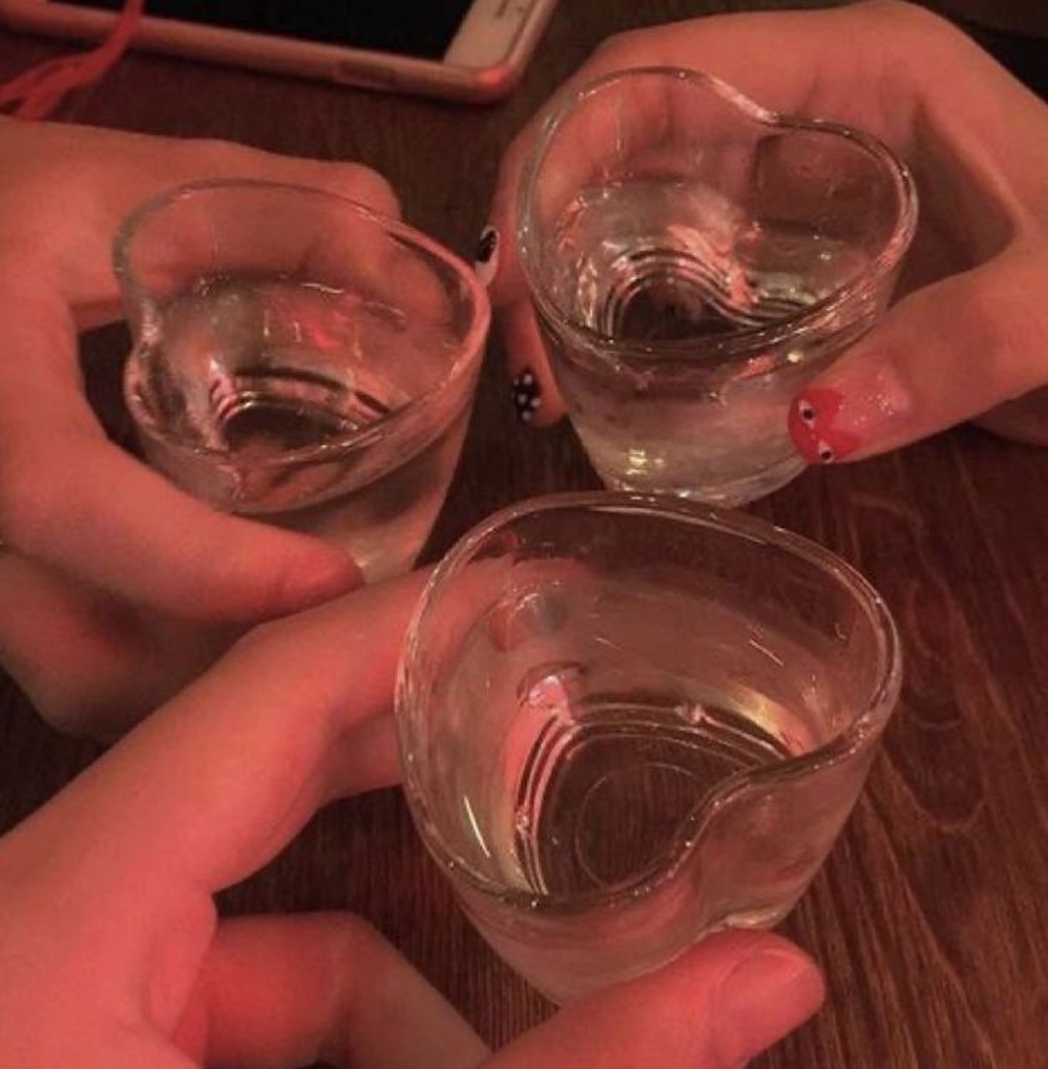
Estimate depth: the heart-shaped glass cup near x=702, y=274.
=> 34.0 cm or so.
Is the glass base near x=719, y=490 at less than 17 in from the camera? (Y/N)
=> Y
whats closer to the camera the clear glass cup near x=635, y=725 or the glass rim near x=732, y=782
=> Pretty sure it's the glass rim.
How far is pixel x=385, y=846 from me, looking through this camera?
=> 29.4 cm, roughly.
